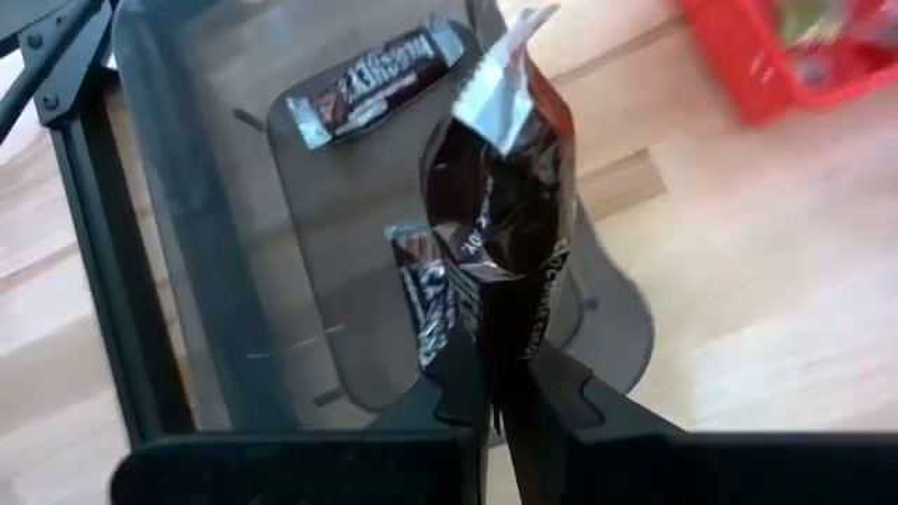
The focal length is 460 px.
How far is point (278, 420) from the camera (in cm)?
21.9
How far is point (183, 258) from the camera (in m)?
0.240
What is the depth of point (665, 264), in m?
0.196
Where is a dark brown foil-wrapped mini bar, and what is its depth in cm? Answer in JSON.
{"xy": [397, 70], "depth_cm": 21.8}
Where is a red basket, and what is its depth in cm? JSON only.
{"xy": [731, 23], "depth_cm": 17.4}
